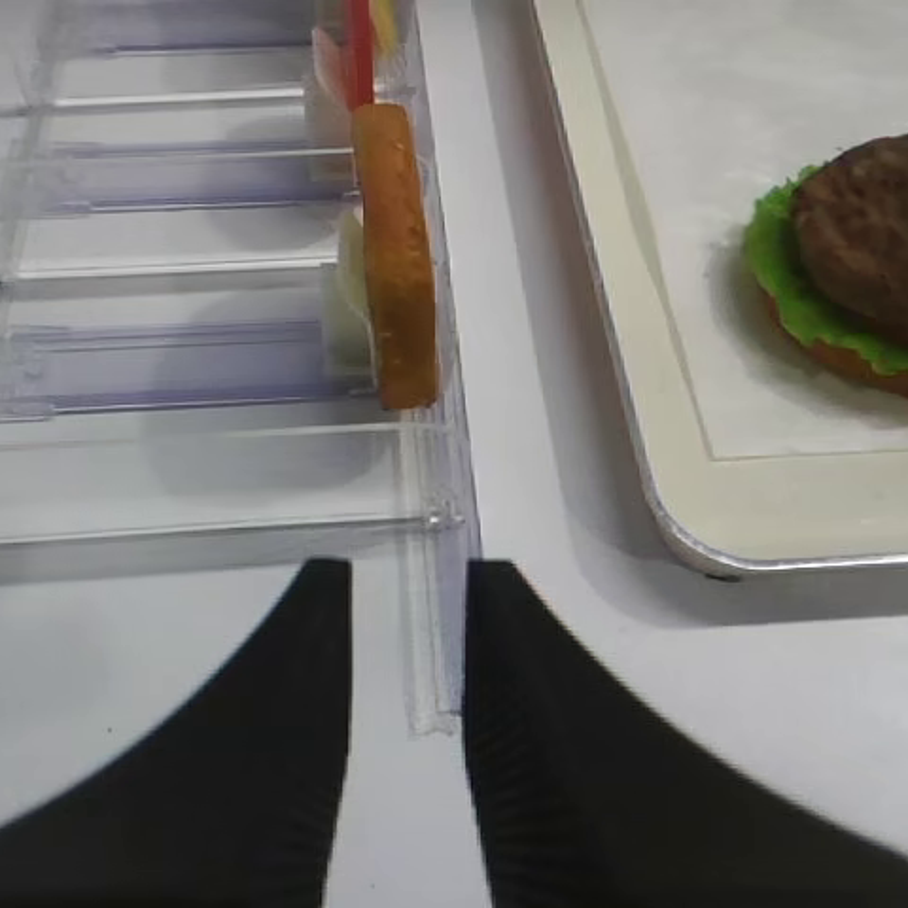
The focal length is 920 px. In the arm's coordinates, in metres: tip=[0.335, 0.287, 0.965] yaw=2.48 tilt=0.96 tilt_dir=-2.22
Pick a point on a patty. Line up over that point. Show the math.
Patty: at (903, 222)
Spot straight below the gripper: (418, 844)
Offset right in the image: about 0.170 m
Offset up in the image: about 0.184 m
Image right, in the arm's axes = (cos(yaw), sin(yaw)) = (cos(2.48), sin(2.48)) = (-0.789, 0.614)
Image up, in the arm's axes = (-sin(yaw), cos(yaw)) = (-0.614, -0.789)
Move = offset right * image right + offset up * image up = 0.170 * (-0.789, 0.614) + 0.184 * (-0.614, -0.789) = (-0.247, -0.041) m
Target = tip + move = (0.335, 0.287) + (-0.247, -0.041) = (0.088, 0.246) m
Length of the move = sqrt((-0.247)^2 + (-0.041)^2) = 0.250 m
Lined up already (within 0.02 m)? 0.250 >= 0.02, so no
